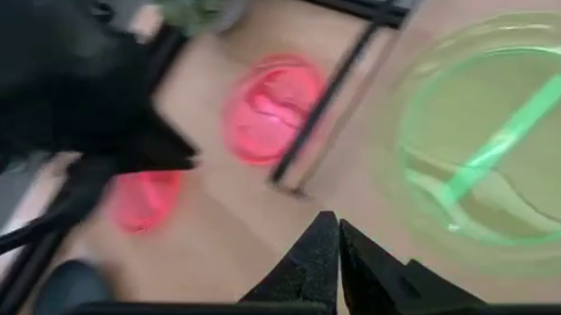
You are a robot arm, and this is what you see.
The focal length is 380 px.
the spot at (429, 221) compared to the spot at (297, 187), nearer	The spot at (429, 221)
depth order the spot at (354, 196) vs the spot at (169, 166) - farther	The spot at (169, 166)
distance from the spot at (381, 60) to the spot at (354, 196)	4 in
farther from lens, the spot at (381, 60) or the spot at (540, 75)	The spot at (381, 60)
depth reading for the spot at (465, 77)	9 in
Euclidean distance the spot at (297, 187) to the spot at (540, 75)	7 in
3D dist the spot at (169, 166) to the spot at (429, 221)	10 in
